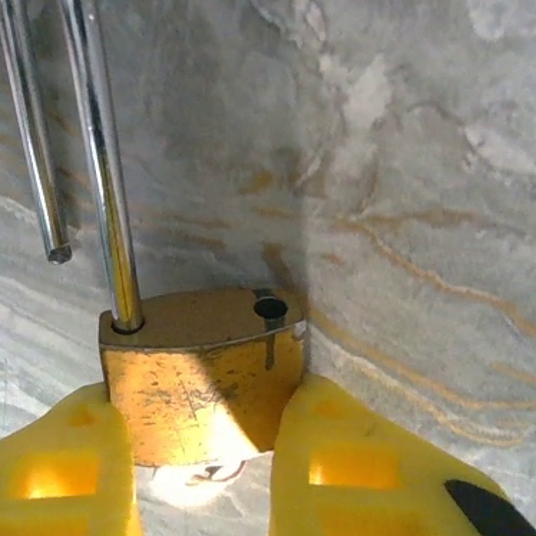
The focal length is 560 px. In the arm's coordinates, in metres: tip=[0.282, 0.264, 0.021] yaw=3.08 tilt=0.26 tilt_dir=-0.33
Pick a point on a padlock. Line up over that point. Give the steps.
Padlock: pixel (197, 369)
Spot straight below the gripper: (201, 420)
Offset right in the picture ~ 0.001 m
Offset up in the picture ~ 0.017 m
Picture right, in the arm's axes = (cos(yaw), sin(yaw)) = (cos(3.08), sin(3.08)) = (-0.998, 0.062)
Picture up, in the arm's axes = (-sin(yaw), cos(yaw)) = (-0.062, -0.998)
Move = offset right * picture right + offset up * picture up = 0.001 * (-0.998, 0.062) + 0.017 * (-0.062, -0.998) = (-0.002, -0.017) m
Goal = tip + move = (0.282, 0.264) + (-0.002, -0.017) = (0.280, 0.247) m
Distance to move = sqrt((-0.002)**2 + (-0.017)**2) = 0.017 m
Lined up already (within 0.02 m)? 0.017 < 0.02, so yes
